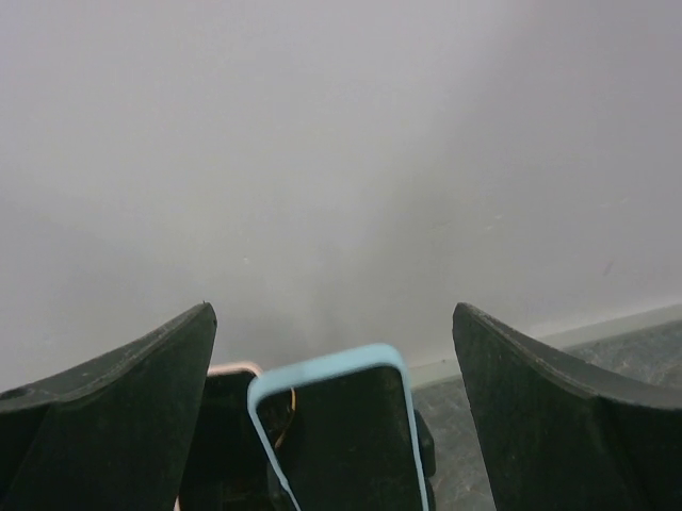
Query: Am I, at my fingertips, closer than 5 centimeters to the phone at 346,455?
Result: No.
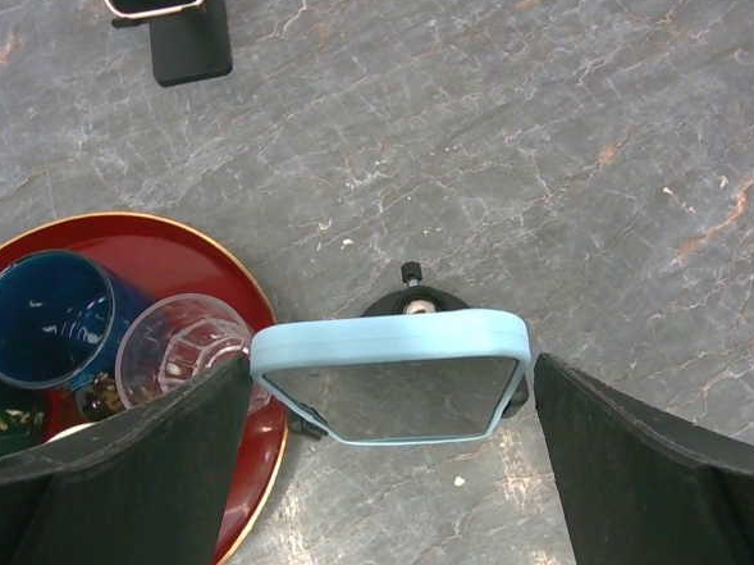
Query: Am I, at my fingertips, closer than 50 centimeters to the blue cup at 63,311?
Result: Yes.
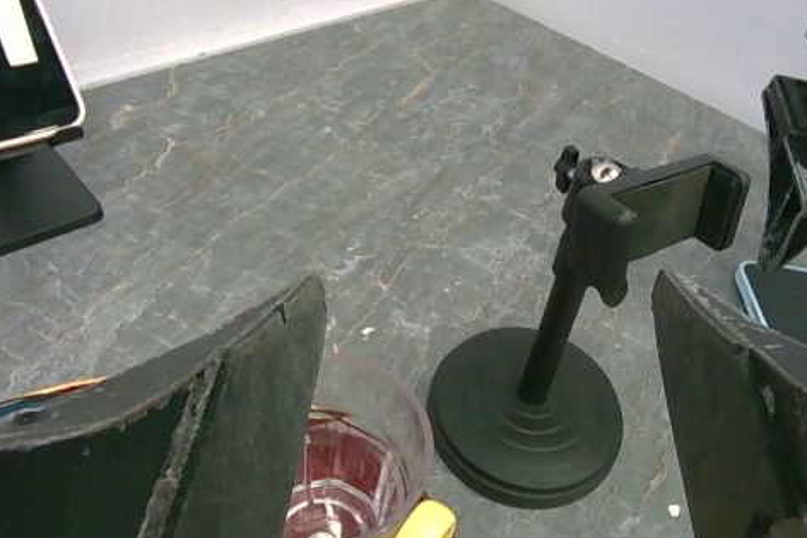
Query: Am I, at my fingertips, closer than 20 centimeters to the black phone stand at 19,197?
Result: No.
